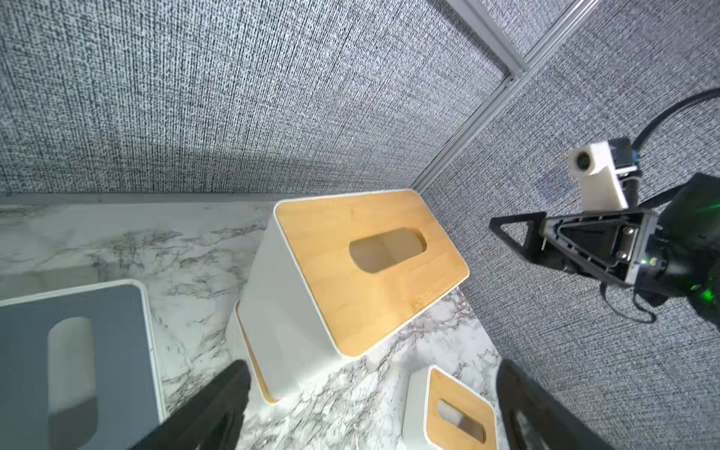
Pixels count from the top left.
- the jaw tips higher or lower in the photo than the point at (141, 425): higher
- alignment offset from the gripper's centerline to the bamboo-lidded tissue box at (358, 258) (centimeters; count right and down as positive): (-1, 3)
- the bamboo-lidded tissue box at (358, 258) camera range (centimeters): 21
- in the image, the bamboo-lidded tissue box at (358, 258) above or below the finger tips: above
